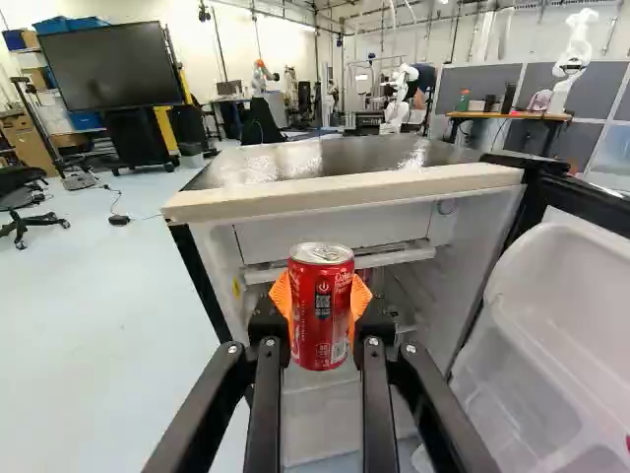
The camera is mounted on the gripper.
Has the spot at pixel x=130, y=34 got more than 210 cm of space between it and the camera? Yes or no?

yes

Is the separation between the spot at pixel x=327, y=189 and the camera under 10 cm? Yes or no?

no

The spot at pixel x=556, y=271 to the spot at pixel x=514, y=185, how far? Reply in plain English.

It comes to 11.6 cm.

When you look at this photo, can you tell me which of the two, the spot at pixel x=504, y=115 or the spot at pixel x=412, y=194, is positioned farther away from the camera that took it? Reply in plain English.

The spot at pixel x=504, y=115 is farther.

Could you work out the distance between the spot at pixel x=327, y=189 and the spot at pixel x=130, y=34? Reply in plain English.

~414.6 cm

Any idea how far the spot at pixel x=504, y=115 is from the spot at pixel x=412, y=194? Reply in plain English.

The distance is about 283.0 cm.

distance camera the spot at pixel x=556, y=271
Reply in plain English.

Looks like 26.8 cm.

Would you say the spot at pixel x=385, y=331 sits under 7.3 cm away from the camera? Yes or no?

no

